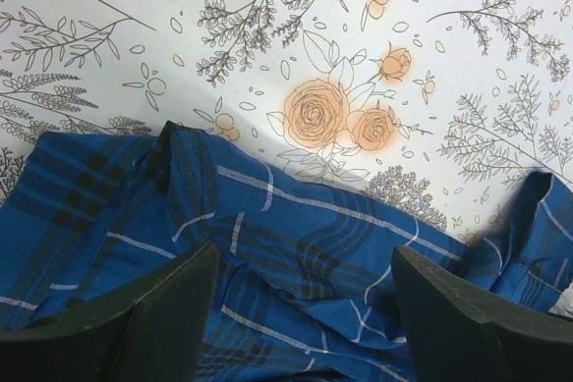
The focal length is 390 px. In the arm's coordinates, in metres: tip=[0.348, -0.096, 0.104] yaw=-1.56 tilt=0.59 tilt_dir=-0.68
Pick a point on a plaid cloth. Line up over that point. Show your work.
Plaid cloth: pixel (339, 352)
Where the gripper would land: (269, 211)
Gap right in the picture ≈ 0.045 m
Gap up in the picture ≈ -0.112 m
Picture right, in the arm's axes = (cos(yaw), sin(yaw)) = (cos(-1.56), sin(-1.56)) = (0.011, -1.000)
Picture up, in the arm's axes = (-sin(yaw), cos(yaw)) = (1.000, 0.011)
Move = gap right * picture right + gap up * picture up = 0.045 * (0.011, -1.000) + (-0.112) * (1.000, 0.011) = (-0.112, -0.046) m
New position = tip + move = (0.348, -0.096) + (-0.112, -0.046) = (0.236, -0.142) m
Distance to move = sqrt((-0.112)^2 + (-0.046)^2) = 0.121 m
Lined up to begin with (within 0.02 m)? 0.121 >= 0.02, so no
